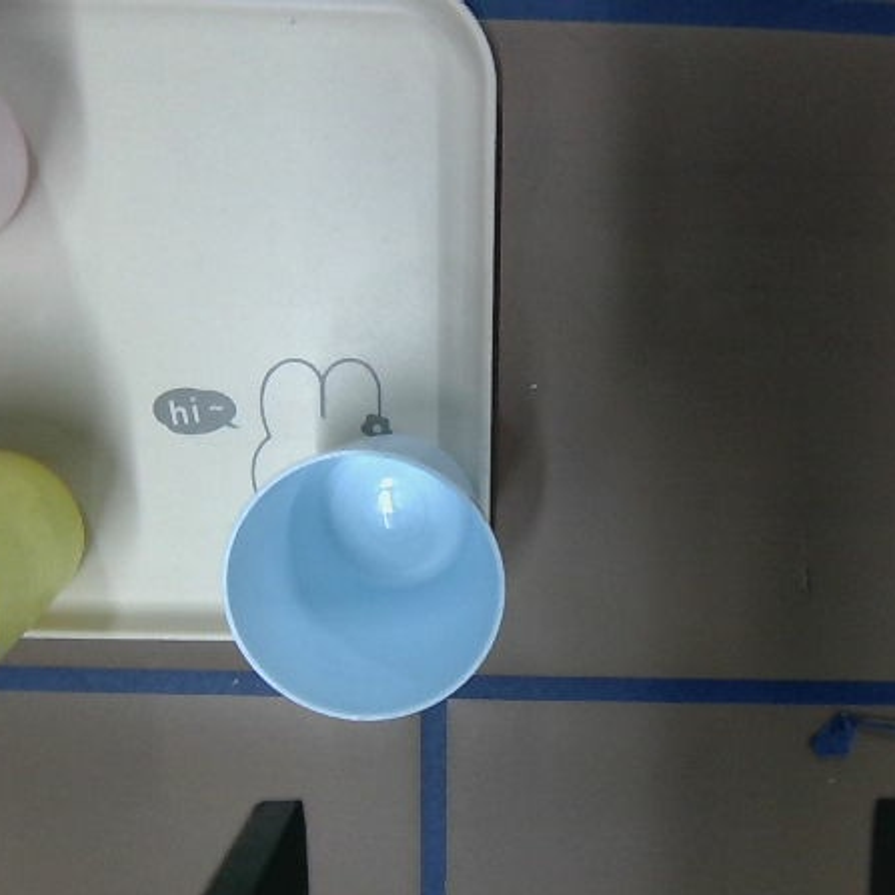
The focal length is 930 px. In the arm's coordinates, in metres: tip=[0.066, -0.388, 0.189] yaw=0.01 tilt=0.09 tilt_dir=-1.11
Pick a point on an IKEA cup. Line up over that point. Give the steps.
IKEA cup: pixel (363, 555)
Where the gripper would land: (542, 543)
Gap right in the image ≈ -0.065 m
Gap up in the image ≈ -0.001 m
Image right, in the arm's axes = (cos(yaw), sin(yaw)) = (cos(0.01), sin(0.01)) = (1.000, 0.010)
Image up, in the arm's axes = (-sin(yaw), cos(yaw)) = (-0.010, 1.000)
Move = gap right × image right + gap up × image up = -0.065 × (1.000, 0.010) + (-0.001) × (-0.010, 1.000) = (-0.065, -0.002) m
Target = tip + move = (0.066, -0.388) + (-0.065, -0.002) = (0.001, -0.390) m
Distance to move = √((-0.065)² + (-0.002)²) = 0.065 m
Lined up before the move (within 0.02 m)? 0.065 ≥ 0.02, so no
